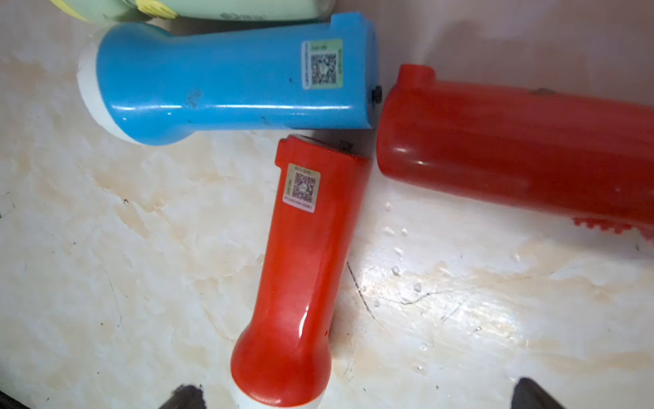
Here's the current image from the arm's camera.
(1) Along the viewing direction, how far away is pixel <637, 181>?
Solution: 8.2cm, roughly.
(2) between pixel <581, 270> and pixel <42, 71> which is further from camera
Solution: Pixel <42, 71>, by depth.
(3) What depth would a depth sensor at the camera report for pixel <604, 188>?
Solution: That's 8.6cm.
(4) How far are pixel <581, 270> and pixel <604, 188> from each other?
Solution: That's roughly 5.3cm.
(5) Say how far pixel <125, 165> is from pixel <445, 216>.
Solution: Looks like 18.9cm.
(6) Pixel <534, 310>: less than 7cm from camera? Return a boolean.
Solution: false
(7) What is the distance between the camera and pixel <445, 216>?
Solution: Roughly 14.1cm.
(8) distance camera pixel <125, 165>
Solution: 21.3cm.
